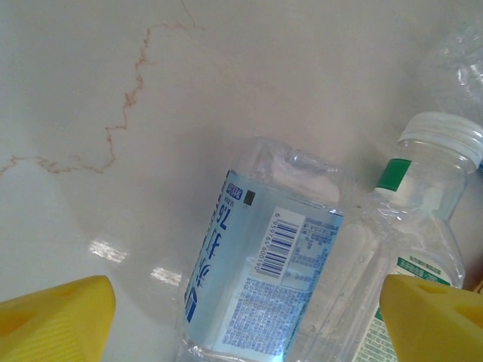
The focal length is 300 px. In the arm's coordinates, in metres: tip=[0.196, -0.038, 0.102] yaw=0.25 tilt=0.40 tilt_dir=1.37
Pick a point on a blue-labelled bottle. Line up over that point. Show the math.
Blue-labelled bottle: pixel (264, 279)
Going straight down, the gripper lands at: (232, 255)
Gap right in the picture ≈ 0.013 m
Gap up in the picture ≈ -0.010 m
Picture right, in the arm's axes = (cos(yaw), sin(yaw)) = (cos(0.25), sin(0.25)) = (0.969, 0.247)
Picture up, in the arm's axes = (-sin(yaw), cos(yaw)) = (-0.247, 0.969)
Move = gap right * picture right + gap up * picture up = 0.013 * (0.969, 0.247) + (-0.010) * (-0.247, 0.969) = (0.015, -0.006) m
New position = tip + move = (0.196, -0.038) + (0.015, -0.006) = (0.211, -0.044) m
Length of the move = sqrt(0.015^2 + (-0.006)^2) = 0.016 m
Lined up before moving (within 0.02 m)? 0.016 < 0.02, so yes
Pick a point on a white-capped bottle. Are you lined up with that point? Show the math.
White-capped bottle: pixel (429, 173)
Going straight down, the gripper lands at: (232, 255)
Gap right in the picture ≈ 0.112 m
Gap up in the picture ≈ 0.030 m
Picture right, in the arm's axes = (cos(yaw), sin(yaw)) = (cos(0.25), sin(0.25)) = (0.969, 0.247)
Picture up, in the arm's axes = (-sin(yaw), cos(yaw)) = (-0.247, 0.969)
Move = gap right * picture right + gap up * picture up = 0.112 * (0.969, 0.247) + 0.030 * (-0.247, 0.969) = (0.101, 0.057) m
New position = tip + move = (0.196, -0.038) + (0.101, 0.057) = (0.297, 0.019) m
Length of the move = sqrt(0.101^2 + 0.057^2) = 0.116 m
Lined up (within 0.02 m)? 0.116 >= 0.02, so no
